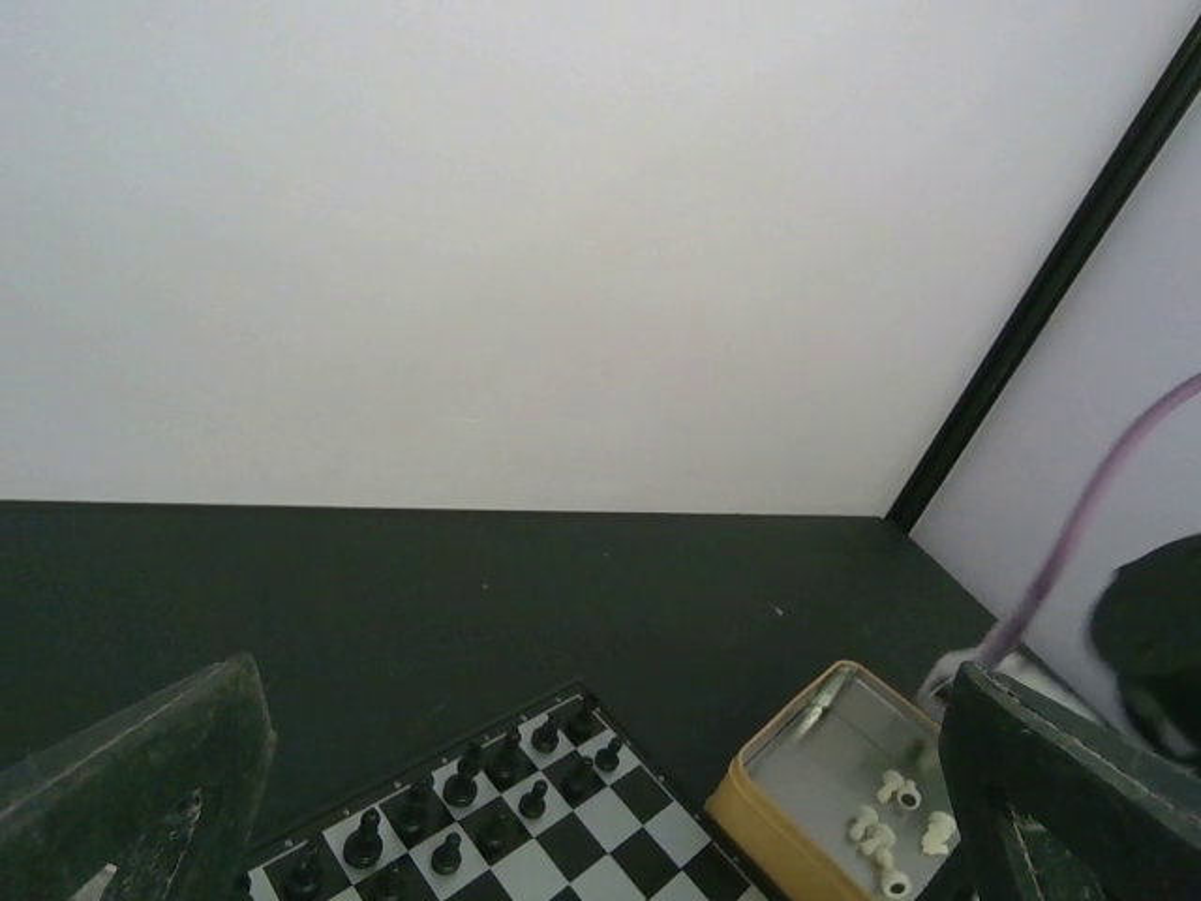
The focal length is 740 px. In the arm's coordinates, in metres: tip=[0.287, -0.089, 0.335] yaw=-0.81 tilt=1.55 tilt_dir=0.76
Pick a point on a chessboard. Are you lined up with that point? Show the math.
Chessboard: at (545, 808)
Spot straight below the gripper: below the image
Error right in the image ≈ 0.056 m
Error up in the image ≈ 0.219 m
Image right, in the arm's axes = (cos(yaw), sin(yaw)) = (cos(-0.81), sin(-0.81)) = (0.689, -0.724)
Image up, in the arm's axes = (-sin(yaw), cos(yaw)) = (0.724, 0.689)
Move = error right × image right + error up × image up = 0.056 × (0.689, -0.724) + 0.219 × (0.724, 0.689) = (0.197, 0.110) m
New position = tip + move = (0.287, -0.089) + (0.197, 0.110) = (0.484, 0.021) m
Distance to move = √(0.197² + 0.110²) = 0.226 m
Lined up (within 0.02 m)? 0.226 ≥ 0.02, so no
